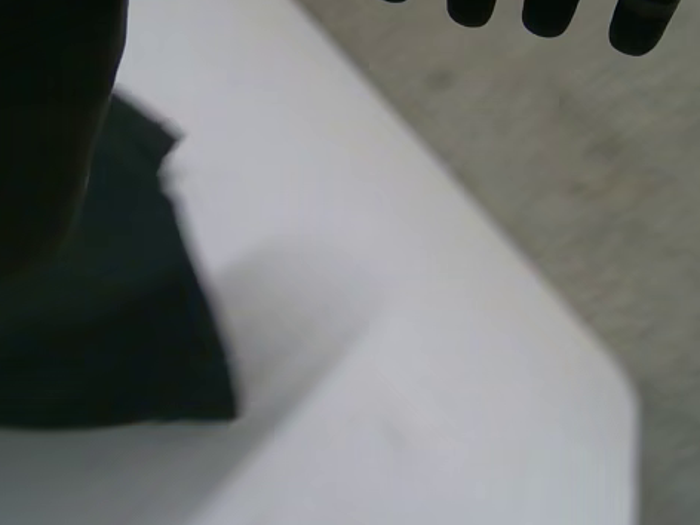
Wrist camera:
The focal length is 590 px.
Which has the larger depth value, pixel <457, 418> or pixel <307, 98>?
Pixel <307, 98>

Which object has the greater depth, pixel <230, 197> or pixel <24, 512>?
Pixel <230, 197>

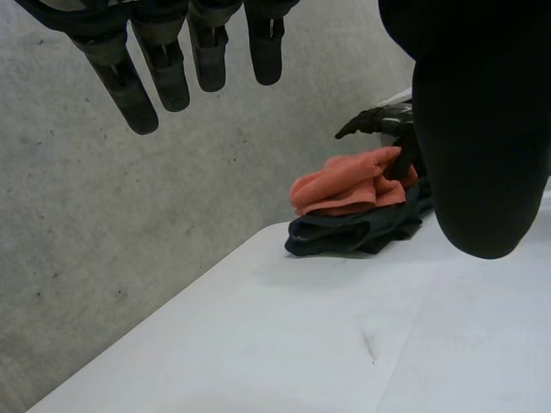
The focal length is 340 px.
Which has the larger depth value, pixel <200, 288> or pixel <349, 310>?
Pixel <200, 288>

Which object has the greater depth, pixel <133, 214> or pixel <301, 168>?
Pixel <301, 168>

